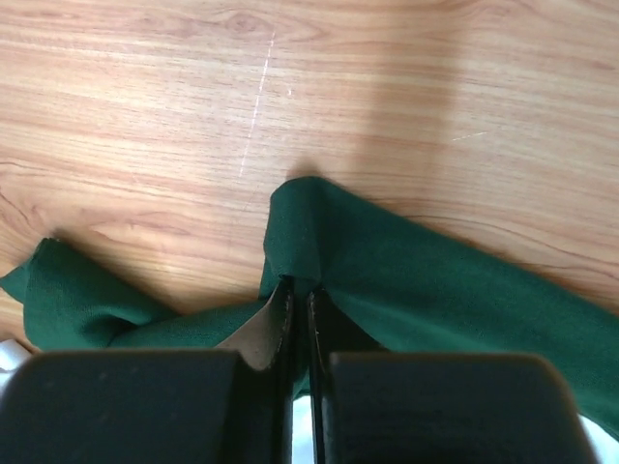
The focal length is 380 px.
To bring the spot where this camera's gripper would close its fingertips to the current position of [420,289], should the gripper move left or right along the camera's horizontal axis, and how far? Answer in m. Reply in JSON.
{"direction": "right", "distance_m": 0.043}

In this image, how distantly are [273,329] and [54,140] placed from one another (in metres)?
0.12

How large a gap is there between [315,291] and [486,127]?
0.230ft

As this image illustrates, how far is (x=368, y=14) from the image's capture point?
9.5 centimetres

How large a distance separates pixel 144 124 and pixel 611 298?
0.17 meters

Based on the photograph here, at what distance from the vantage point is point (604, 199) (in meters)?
0.11

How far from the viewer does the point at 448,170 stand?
11.4 centimetres

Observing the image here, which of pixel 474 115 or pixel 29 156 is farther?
pixel 29 156

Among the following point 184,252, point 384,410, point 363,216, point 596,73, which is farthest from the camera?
point 184,252

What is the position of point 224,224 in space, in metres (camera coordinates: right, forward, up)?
(-0.031, 0.143, 0.002)

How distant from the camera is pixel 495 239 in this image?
123 millimetres

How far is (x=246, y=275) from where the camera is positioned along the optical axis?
155mm

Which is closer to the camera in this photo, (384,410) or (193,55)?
(384,410)

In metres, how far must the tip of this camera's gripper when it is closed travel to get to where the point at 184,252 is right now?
0.05

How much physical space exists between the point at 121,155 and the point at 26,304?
3.38 inches

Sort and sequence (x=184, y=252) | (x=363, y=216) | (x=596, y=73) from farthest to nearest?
(x=184, y=252) → (x=363, y=216) → (x=596, y=73)

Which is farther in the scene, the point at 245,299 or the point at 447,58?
the point at 245,299

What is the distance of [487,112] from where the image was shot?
0.10m

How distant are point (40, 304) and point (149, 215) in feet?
0.22

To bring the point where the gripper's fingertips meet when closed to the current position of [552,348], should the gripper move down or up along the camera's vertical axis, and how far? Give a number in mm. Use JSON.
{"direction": "down", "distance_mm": 23}

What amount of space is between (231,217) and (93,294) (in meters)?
0.07

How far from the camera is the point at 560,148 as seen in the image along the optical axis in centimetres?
10.3

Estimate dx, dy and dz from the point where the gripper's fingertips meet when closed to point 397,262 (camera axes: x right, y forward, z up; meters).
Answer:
(0.034, -0.016, 0.009)

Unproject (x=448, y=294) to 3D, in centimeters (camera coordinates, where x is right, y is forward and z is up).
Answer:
(5.2, 13.5, -2.3)

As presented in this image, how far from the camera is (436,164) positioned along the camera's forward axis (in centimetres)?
11.4

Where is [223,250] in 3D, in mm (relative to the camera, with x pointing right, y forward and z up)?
(-33, 150, -8)

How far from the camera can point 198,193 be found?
0.452ft
